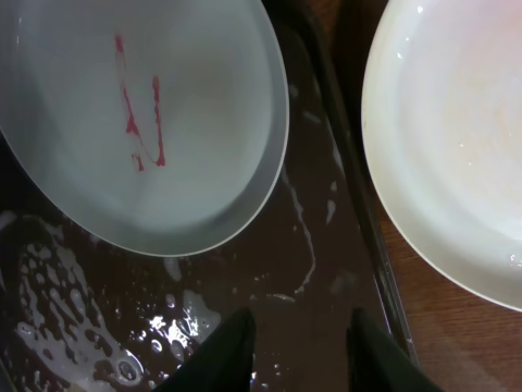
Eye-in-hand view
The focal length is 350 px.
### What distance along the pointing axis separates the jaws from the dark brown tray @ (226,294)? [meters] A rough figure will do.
0.12 meters

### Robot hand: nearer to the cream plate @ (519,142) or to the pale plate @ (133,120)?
The cream plate

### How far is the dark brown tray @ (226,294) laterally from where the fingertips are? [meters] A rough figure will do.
Left by 0.05 meters

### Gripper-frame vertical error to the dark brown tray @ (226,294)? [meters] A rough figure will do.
Down by 0.09 meters

